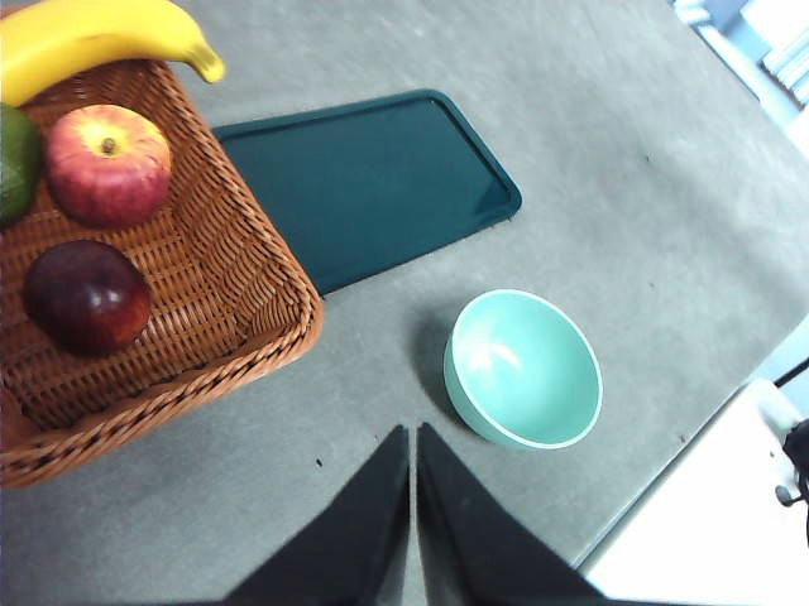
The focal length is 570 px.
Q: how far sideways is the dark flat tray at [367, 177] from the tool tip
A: 0.04m left
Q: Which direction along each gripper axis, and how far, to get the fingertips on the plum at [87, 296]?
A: 0.17m left, 0.03m down, 0.17m forward
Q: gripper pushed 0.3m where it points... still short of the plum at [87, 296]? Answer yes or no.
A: No
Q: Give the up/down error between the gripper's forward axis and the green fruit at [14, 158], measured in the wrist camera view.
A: 0.03m up
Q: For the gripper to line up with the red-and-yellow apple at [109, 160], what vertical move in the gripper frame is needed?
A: 0.03m up
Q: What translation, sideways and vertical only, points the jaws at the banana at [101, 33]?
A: 0.20m left, 0.10m up
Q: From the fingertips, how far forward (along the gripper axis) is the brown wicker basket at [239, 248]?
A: Roughly 0.26m
